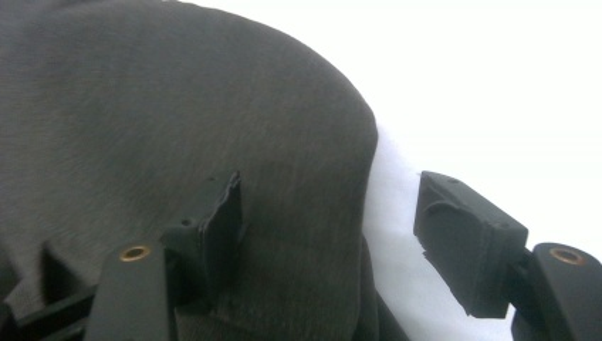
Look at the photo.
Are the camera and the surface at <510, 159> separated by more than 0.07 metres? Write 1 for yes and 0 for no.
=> 1
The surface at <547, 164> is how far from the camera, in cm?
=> 15.3
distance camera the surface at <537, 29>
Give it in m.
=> 0.172
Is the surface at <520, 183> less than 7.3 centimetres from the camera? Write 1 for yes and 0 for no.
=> 0
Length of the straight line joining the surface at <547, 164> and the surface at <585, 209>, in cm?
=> 2.6
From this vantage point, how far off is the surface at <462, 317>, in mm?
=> 143
